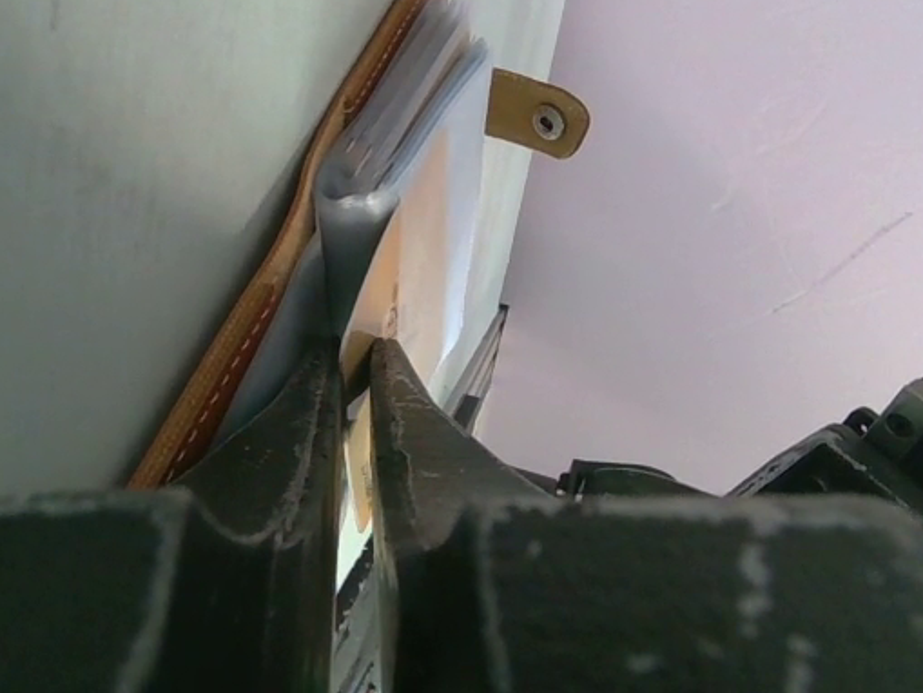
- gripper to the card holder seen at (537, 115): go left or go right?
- Confirmed: right.
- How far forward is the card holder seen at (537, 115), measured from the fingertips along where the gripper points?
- I'd say 7.7 centimeters.
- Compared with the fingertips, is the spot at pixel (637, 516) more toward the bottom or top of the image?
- The spot at pixel (637, 516) is nearer the bottom of the image than the fingertips.
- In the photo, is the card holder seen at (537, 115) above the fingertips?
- Yes.
